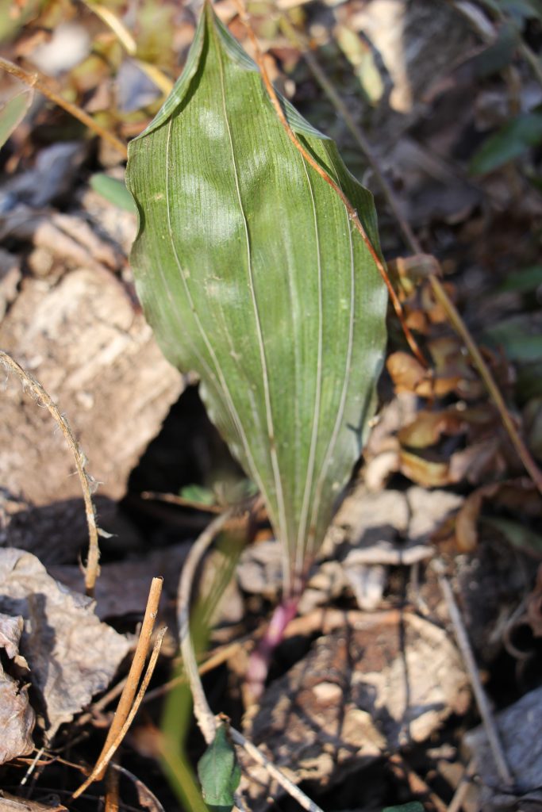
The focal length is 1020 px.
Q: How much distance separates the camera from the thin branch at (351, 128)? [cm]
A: 25.7 centimetres.
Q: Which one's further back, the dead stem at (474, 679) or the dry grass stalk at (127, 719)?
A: The dead stem.
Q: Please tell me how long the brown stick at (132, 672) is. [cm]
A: 4.5 centimetres.
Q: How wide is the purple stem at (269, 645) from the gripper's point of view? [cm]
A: 0.4 centimetres.
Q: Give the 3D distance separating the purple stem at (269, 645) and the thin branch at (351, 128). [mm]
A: 131 millimetres.
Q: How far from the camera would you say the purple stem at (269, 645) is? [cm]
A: 24.9 centimetres.
